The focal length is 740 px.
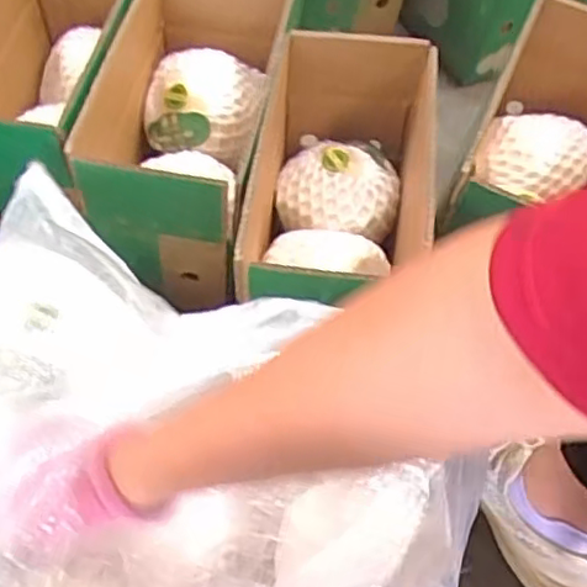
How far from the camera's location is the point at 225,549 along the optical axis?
1.770 feet

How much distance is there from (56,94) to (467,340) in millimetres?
623

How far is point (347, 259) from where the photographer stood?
0.661 m

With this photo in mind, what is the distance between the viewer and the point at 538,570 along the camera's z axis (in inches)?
25.21

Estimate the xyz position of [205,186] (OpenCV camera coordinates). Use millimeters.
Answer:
(-72, -86, 599)

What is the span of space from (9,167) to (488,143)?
480 mm

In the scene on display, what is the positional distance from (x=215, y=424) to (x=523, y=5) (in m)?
0.756

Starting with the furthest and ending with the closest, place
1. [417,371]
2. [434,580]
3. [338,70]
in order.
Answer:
1. [338,70]
2. [434,580]
3. [417,371]

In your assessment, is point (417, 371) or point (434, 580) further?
point (434, 580)

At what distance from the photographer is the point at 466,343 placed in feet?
0.942

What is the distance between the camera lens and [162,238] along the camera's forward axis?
0.666 m

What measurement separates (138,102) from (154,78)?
3.2 centimetres

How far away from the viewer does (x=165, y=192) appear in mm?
606

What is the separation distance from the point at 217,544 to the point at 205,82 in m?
0.438

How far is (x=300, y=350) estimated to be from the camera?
1.076 feet

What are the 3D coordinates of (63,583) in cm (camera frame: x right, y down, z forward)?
(-16.1, 20.4, 50.3)

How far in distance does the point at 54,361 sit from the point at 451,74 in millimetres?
707

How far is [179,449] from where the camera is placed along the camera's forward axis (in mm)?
364

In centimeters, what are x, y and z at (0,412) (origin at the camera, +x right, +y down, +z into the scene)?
(-19.8, 8.1, 48.7)

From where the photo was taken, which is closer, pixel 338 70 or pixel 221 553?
pixel 221 553

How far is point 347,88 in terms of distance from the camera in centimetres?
74.5

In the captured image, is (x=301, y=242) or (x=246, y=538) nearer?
(x=246, y=538)

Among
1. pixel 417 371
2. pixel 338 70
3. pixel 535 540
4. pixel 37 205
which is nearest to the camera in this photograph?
pixel 417 371
